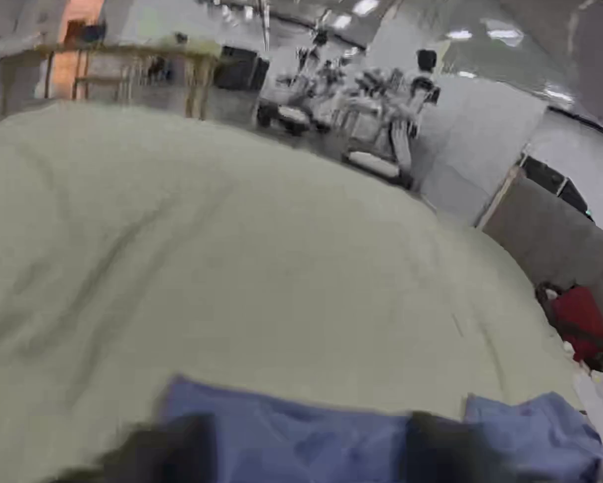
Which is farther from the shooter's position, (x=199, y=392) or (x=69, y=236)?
(x=69, y=236)

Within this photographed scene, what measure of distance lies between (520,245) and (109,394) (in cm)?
131.1

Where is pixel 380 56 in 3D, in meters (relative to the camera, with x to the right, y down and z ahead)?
(1.504, -3.763, 4.792)

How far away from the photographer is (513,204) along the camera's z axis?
1.034 meters

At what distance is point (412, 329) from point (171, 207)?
34.4 cm

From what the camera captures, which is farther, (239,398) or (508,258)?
(508,258)

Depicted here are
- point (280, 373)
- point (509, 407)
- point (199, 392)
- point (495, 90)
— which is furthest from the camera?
point (495, 90)

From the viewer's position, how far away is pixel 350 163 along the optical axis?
8.191ft

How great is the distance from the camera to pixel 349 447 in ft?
0.514

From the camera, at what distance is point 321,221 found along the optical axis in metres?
0.479

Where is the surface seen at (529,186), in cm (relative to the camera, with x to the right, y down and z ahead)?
(98.4, -28.7, 96.5)

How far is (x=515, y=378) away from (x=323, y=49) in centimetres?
391.5

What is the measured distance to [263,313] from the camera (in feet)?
0.816

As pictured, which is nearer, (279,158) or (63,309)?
(63,309)

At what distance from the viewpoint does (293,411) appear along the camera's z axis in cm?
16.9

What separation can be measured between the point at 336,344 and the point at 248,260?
133mm

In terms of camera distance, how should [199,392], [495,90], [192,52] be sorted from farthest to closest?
1. [495,90]
2. [192,52]
3. [199,392]

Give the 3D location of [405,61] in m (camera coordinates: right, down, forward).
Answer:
(2.004, -3.707, 4.773)

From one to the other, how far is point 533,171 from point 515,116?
5.786ft

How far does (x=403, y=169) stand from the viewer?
8.206ft

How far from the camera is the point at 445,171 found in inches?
116.03

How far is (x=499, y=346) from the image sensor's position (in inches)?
14.22

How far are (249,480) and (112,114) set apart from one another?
977 mm
